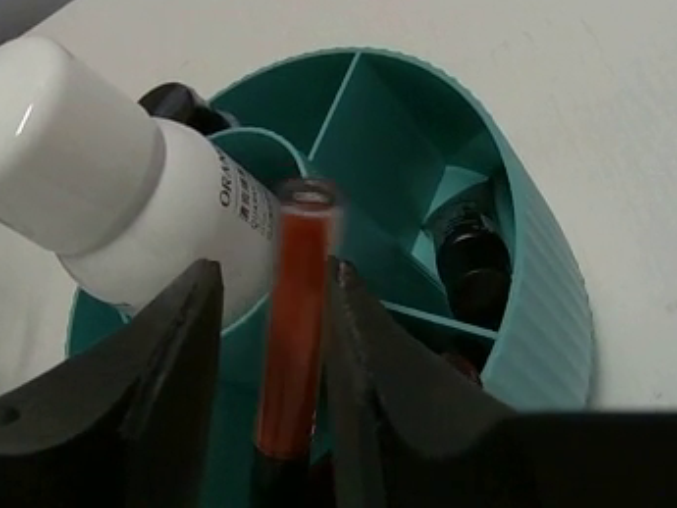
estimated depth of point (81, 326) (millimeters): 246
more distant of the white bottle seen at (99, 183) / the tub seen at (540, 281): tub
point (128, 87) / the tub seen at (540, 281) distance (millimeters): 347
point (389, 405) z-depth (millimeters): 82
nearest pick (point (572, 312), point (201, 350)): point (201, 350)
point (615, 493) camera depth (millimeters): 34
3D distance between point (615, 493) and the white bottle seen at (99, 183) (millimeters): 127
